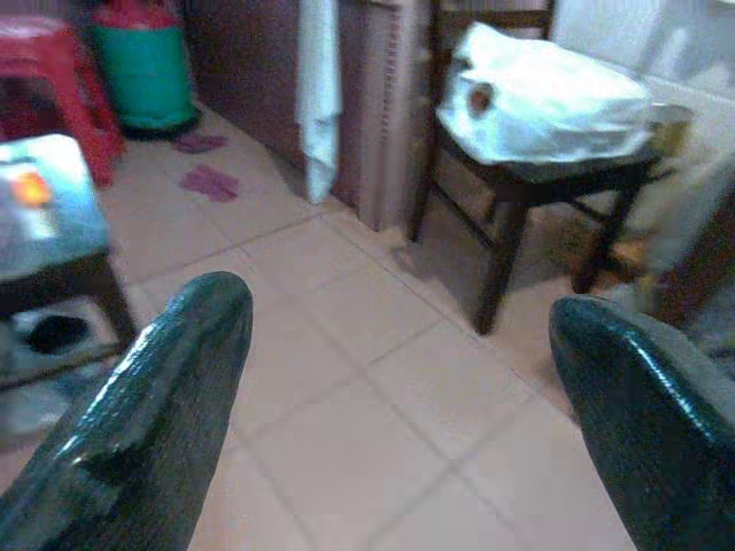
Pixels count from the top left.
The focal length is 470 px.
Please report the distance between the lens and point (342, 67). I need it in m. Roughly is fine. Tell me briefly. Depth: 1.20 m.
What distance separates point (322, 420) from the camera? I need it in m. Roughly is fine. Tell me briefly. That's 0.91 m.
Distance of point (628, 292) from the lens? I need it in m. Roughly is fine. Tell me briefly. It's roughly 1.09 m from the lens.
Of point (249, 495) and point (606, 431), which is a longer way from the camera? Tell me briefly. My answer is point (249, 495).
How long would a straight line from point (322, 420) to point (628, 292) be? I need it in m. Roughly is fine. Tell me briefly. ~0.76 m
What's the z-distance of point (562, 355) from the camera? I need it in m. Roughly is fine. Tell me briefly. 0.10 m from the camera.
How far away from the viewer does point (75, 219) sit? I need it in m. Roughly is fine. Tell me briefly. Approximately 0.66 m.
